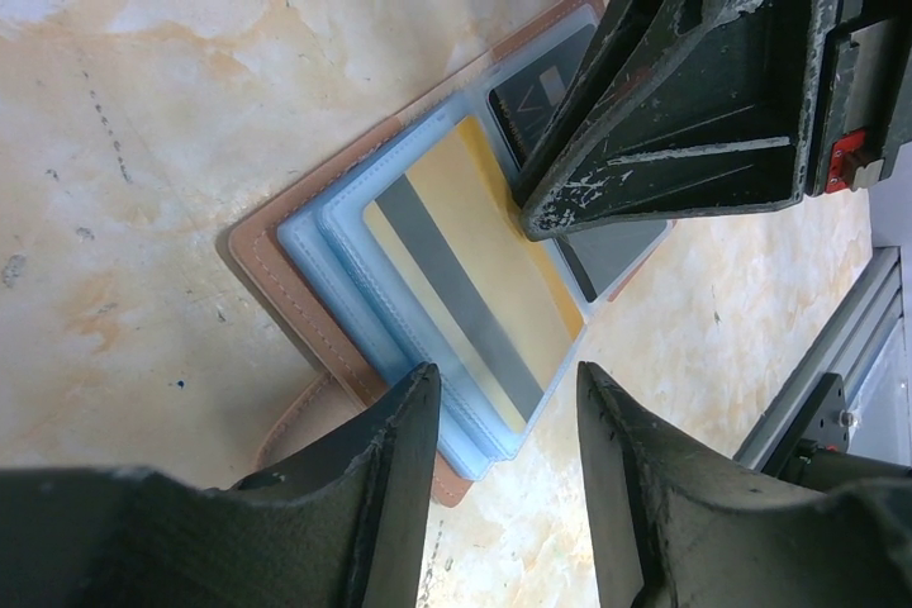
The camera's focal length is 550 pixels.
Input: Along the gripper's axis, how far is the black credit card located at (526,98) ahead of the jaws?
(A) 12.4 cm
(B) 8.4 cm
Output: (B) 8.4 cm
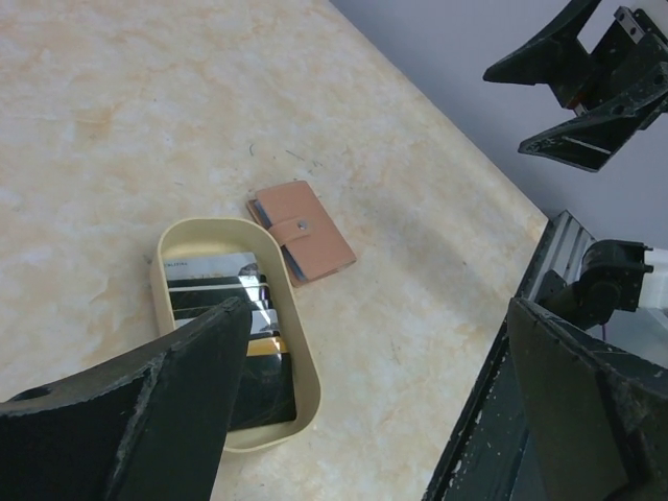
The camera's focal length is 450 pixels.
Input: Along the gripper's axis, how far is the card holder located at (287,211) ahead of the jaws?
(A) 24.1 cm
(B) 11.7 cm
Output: (A) 24.1 cm
